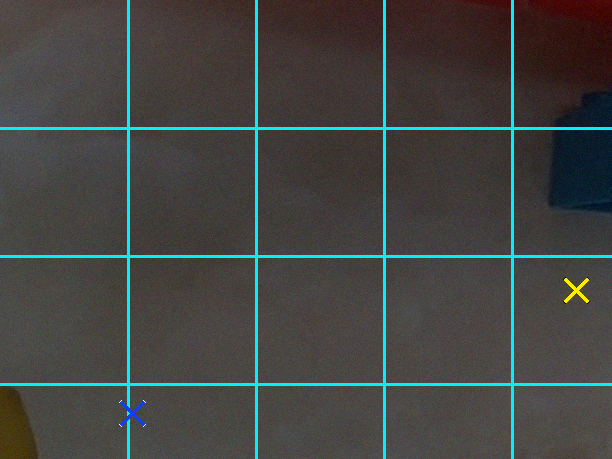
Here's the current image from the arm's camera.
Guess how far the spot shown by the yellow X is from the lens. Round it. 7 inches
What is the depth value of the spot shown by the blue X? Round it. 7 inches
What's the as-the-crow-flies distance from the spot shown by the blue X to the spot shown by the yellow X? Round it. 4 inches
